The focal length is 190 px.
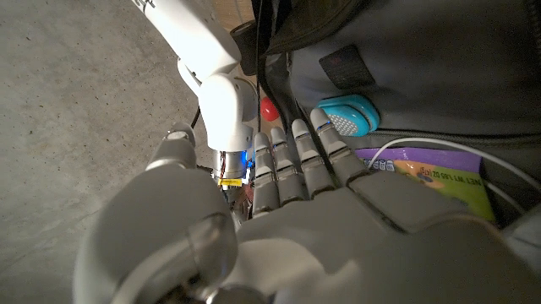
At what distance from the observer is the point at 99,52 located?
0.60 m

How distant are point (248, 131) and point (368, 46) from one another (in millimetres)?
185

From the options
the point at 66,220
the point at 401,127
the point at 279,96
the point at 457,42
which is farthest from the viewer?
the point at 66,220

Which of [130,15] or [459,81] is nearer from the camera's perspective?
[459,81]

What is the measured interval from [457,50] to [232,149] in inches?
9.83

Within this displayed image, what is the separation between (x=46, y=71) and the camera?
1.853 feet

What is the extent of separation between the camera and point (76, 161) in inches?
28.07

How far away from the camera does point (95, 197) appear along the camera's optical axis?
81.0cm

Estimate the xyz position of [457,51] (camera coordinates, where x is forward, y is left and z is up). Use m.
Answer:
(0.124, -0.126, 0.064)

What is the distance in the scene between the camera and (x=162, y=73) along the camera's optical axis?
711 millimetres

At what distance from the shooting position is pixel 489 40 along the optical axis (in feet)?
0.37

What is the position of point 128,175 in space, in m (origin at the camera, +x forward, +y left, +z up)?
(0.835, 0.610, -0.075)

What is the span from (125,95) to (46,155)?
0.33 meters

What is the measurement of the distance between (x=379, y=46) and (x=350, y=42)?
0.03m

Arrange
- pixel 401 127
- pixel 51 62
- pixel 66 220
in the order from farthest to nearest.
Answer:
pixel 66 220, pixel 51 62, pixel 401 127

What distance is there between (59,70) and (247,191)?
2.347ft

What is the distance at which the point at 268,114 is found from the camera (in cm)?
57.9

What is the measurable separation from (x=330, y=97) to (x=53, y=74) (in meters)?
0.81

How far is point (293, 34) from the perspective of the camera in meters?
0.21

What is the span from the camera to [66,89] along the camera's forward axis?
604 millimetres

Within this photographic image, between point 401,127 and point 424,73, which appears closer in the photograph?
point 424,73

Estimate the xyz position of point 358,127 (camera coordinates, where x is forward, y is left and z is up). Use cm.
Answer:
(22.1, -10.9, 3.1)

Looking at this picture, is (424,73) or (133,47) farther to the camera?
(133,47)
